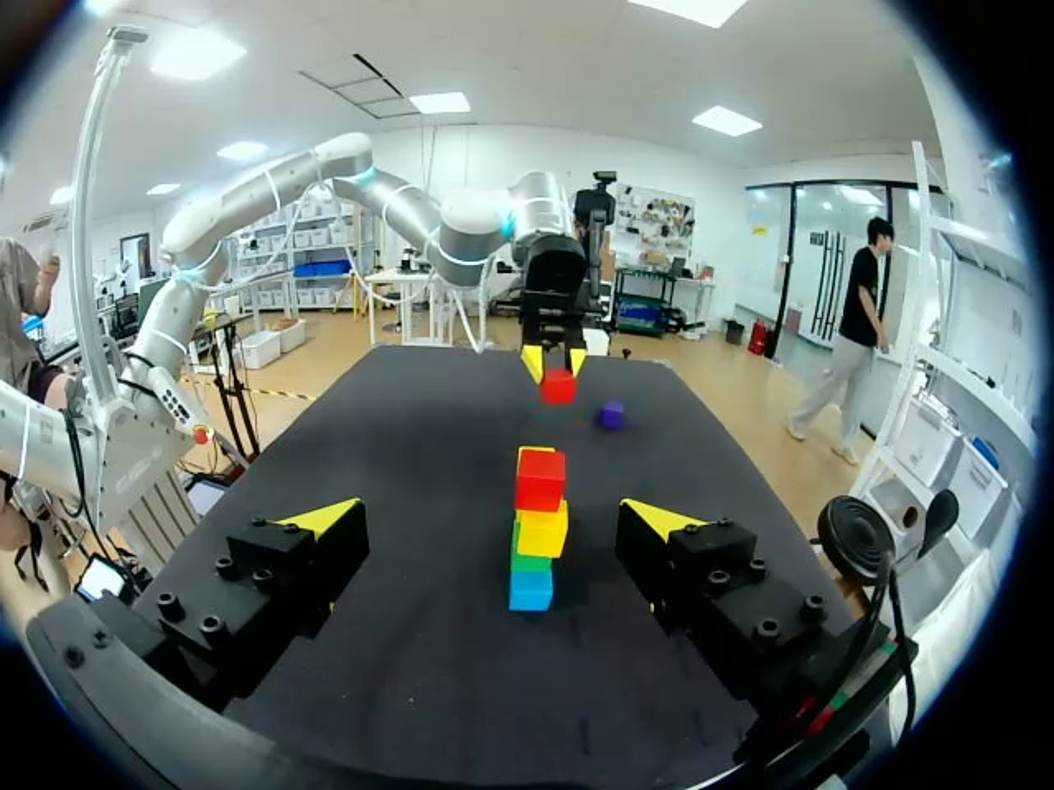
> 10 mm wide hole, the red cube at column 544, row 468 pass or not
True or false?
false
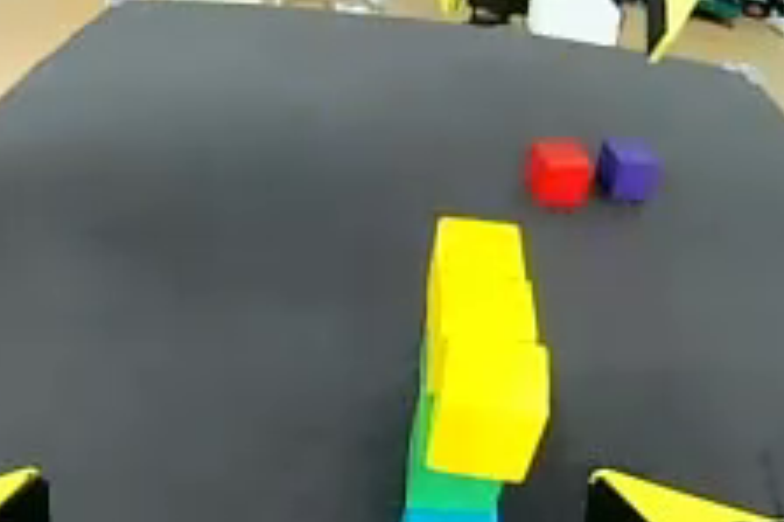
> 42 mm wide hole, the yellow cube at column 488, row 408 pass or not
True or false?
true
